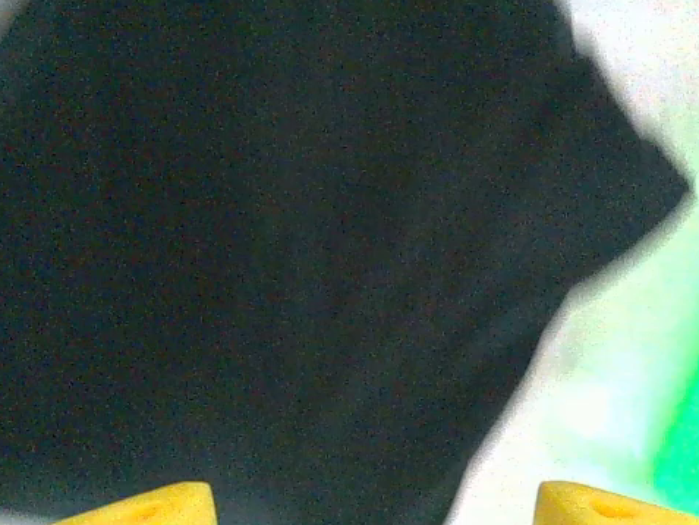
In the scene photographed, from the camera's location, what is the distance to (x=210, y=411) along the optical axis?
0.208m

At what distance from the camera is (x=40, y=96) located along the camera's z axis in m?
0.153

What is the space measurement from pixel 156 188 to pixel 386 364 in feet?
0.424

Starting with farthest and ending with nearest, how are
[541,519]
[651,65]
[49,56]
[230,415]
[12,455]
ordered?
[651,65], [230,415], [12,455], [49,56], [541,519]

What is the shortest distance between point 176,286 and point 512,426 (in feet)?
0.757

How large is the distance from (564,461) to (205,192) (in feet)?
1.065

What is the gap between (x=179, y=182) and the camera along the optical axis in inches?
7.03

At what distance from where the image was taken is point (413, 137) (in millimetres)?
227

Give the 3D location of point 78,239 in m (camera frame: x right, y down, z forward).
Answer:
(-0.077, -0.006, 0.166)

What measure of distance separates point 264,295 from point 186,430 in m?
0.056

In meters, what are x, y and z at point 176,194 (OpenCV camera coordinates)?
(-0.053, -0.021, 0.179)

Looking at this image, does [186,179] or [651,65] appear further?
[651,65]

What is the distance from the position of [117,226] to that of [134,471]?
0.087 meters

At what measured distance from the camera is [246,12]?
0.176 metres

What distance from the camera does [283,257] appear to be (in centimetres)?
20.8

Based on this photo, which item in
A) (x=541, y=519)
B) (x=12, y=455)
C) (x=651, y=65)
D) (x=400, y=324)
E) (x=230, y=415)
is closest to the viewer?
(x=541, y=519)

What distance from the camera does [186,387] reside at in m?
0.200

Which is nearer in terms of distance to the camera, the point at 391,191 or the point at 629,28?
the point at 391,191

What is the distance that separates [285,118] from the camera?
0.193 meters

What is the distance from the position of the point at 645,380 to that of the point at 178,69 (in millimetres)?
398

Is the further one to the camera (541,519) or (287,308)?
(287,308)

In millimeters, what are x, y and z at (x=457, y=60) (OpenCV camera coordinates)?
(43, -79, 228)

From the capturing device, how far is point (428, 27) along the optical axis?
0.216m
